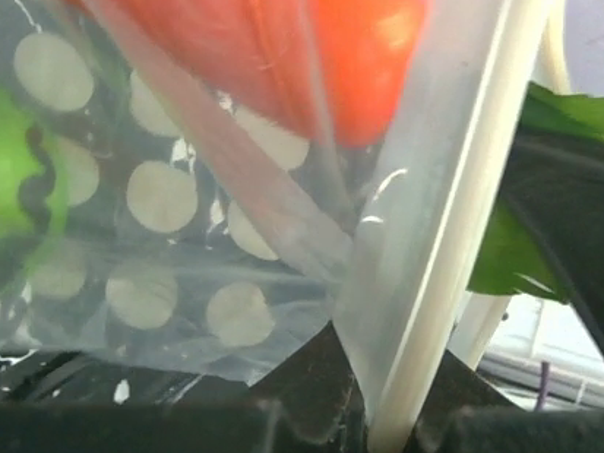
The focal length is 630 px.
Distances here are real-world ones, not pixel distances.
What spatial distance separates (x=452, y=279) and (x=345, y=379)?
0.068 feet

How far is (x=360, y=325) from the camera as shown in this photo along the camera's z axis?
9.9 centimetres

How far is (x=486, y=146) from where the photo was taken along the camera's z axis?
0.265ft

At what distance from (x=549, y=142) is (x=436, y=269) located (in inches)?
2.55

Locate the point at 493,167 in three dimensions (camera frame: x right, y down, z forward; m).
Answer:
(0.026, -0.008, 0.082)

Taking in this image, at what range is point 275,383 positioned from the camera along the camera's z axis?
0.09 m

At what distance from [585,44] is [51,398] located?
594 millimetres

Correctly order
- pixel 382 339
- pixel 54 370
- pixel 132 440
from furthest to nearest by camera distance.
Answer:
pixel 54 370 → pixel 382 339 → pixel 132 440

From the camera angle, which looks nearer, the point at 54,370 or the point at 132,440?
the point at 132,440

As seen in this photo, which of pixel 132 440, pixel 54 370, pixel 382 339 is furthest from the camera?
pixel 54 370

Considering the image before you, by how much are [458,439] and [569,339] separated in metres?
0.50

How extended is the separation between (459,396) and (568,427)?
0.164ft

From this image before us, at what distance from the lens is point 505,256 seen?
0.16 metres

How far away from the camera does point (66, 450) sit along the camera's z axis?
0.04 meters

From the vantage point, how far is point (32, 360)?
35.3cm

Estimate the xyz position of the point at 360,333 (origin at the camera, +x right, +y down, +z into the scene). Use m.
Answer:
(0.009, 0.017, 0.098)

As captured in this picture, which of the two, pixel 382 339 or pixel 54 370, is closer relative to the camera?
pixel 382 339

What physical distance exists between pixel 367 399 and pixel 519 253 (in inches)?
3.38

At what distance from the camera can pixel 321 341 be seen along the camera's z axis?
106 millimetres

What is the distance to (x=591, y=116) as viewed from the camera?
132 millimetres

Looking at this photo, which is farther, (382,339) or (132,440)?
(382,339)

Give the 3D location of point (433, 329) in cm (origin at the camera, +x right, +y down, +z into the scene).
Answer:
(1.9, 1.4, 8.7)

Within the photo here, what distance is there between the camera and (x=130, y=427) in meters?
0.04
